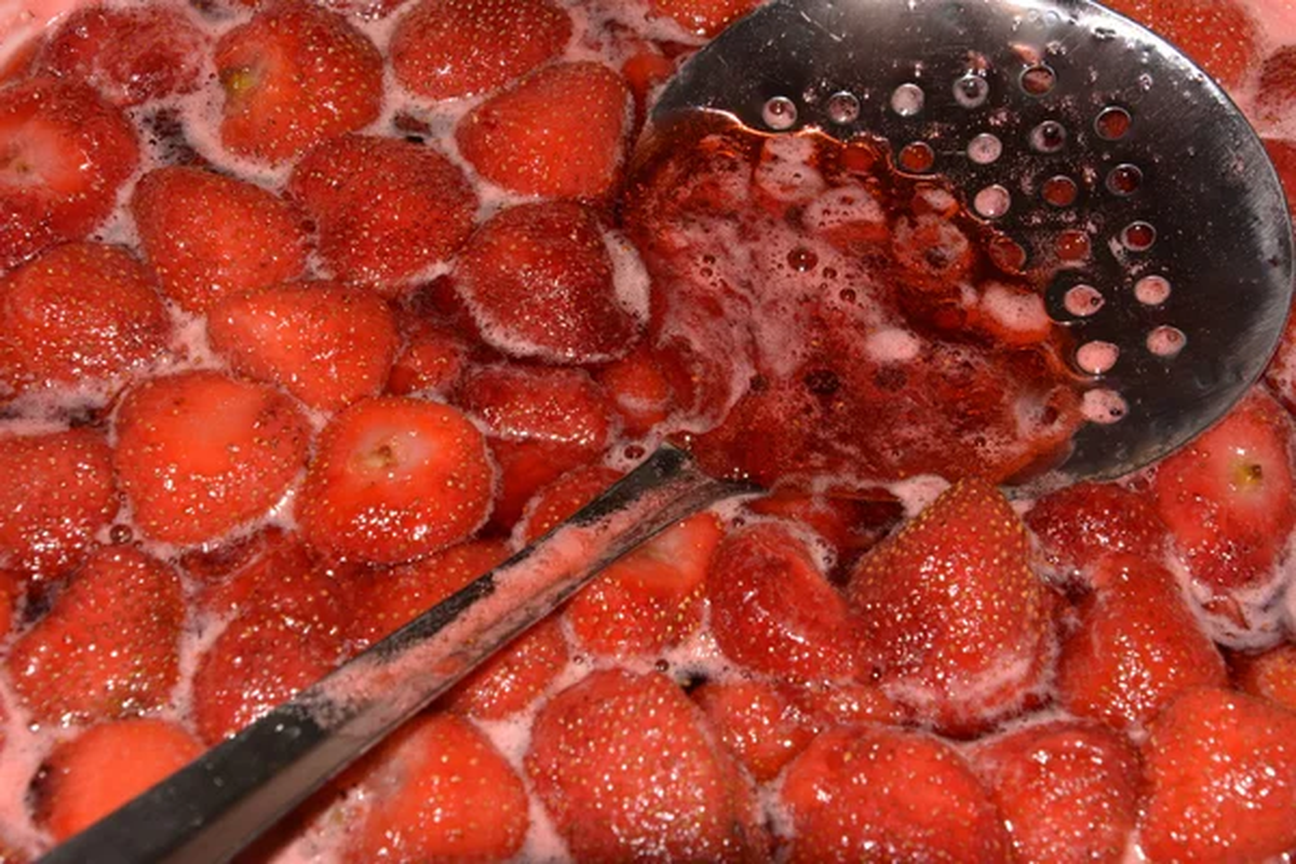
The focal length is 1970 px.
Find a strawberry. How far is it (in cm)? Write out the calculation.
Position in the image: (955, 612)
Edges: (951, 489), (960, 733)
Span in pixels = sqrt((960 - 951)^2 + (733 - 489)^2) = 244 px
True span ≈ 3.6 cm
Depth = focal length * true span / span in pixels = 1970 * 3.6 / 244 = 29.1 cm
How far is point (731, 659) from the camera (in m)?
0.296
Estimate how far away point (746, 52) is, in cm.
32.0
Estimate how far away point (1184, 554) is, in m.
0.309
